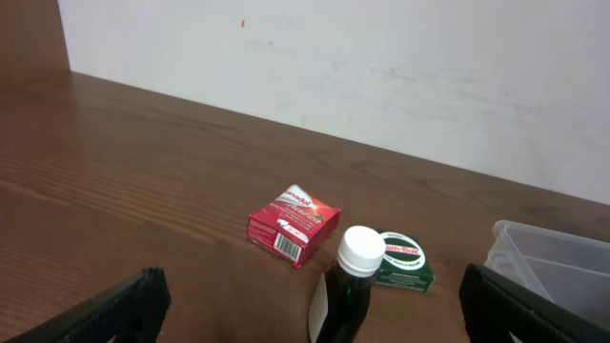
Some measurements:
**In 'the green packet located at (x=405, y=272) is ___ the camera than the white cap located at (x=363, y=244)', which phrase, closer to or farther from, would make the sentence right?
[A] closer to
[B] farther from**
B

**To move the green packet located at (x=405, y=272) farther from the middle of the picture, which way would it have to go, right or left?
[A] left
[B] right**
B

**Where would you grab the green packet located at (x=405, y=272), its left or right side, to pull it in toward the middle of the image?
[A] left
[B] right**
A

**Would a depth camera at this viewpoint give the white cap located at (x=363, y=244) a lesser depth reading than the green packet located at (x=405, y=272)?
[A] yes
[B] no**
A

